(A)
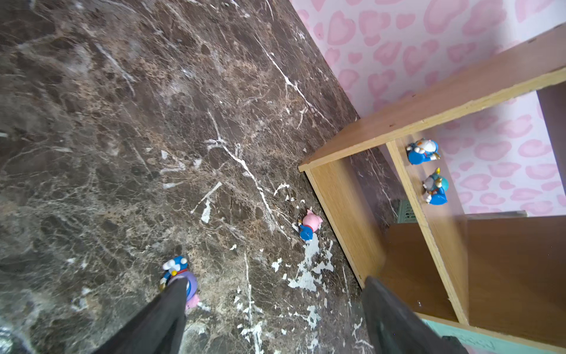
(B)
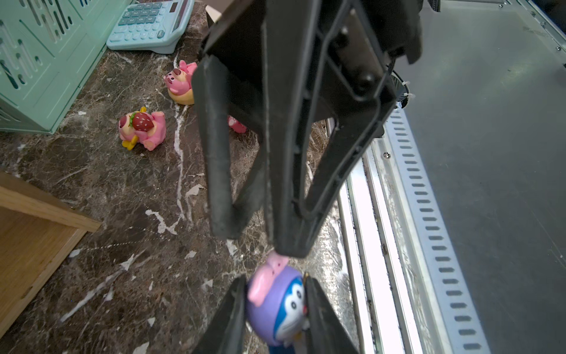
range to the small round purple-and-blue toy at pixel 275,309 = 7.6 cm.
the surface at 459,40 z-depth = 41.5 cm.
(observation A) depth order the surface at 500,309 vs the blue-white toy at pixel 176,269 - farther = The surface at 500,309.
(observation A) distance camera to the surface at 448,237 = 33.0 cm.
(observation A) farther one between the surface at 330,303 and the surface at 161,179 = The surface at 330,303.
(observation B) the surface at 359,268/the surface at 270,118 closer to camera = The surface at 270,118.
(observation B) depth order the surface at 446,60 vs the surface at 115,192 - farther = The surface at 446,60.
